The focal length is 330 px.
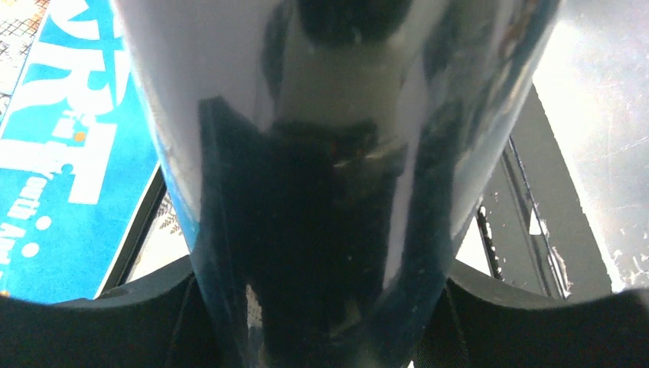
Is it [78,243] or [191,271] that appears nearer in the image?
[191,271]

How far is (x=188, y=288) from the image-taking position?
0.265 ft

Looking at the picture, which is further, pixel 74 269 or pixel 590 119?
pixel 590 119

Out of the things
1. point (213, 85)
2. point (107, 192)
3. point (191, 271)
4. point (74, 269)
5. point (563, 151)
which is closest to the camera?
point (213, 85)

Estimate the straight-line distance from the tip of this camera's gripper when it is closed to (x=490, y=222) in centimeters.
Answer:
27.5

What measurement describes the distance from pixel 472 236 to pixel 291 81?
353mm

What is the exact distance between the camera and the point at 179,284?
0.080 meters

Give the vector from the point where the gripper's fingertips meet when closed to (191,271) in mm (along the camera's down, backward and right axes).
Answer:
(4, 60, -34)

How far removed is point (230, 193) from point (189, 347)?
0.050m

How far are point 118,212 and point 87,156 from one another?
69 mm

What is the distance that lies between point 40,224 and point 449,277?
0.350m

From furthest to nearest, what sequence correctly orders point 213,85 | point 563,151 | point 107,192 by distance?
point 563,151, point 107,192, point 213,85

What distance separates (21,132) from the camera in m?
0.312

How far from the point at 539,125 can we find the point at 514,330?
0.432 meters

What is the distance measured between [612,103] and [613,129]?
0.040m

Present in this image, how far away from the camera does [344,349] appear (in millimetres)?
70

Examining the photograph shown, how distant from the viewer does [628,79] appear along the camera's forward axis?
0.438 m

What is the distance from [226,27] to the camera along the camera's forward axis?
0.135ft

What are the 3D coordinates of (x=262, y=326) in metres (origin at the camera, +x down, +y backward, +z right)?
(0.029, -0.068, -0.013)

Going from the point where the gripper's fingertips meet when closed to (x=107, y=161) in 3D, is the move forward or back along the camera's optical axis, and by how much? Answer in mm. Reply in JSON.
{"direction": "forward", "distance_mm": 164}

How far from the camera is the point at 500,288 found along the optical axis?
7.8 cm

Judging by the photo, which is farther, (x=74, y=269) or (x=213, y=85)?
(x=74, y=269)

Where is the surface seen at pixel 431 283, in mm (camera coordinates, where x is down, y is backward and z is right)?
(20, -70, 22)

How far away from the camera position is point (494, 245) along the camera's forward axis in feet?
1.139

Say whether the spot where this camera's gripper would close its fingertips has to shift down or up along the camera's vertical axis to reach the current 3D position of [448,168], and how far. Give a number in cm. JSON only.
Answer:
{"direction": "up", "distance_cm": 2.2}

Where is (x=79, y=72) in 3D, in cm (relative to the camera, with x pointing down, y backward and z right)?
(-12.1, -34.2, -25.9)

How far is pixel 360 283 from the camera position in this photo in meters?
0.060
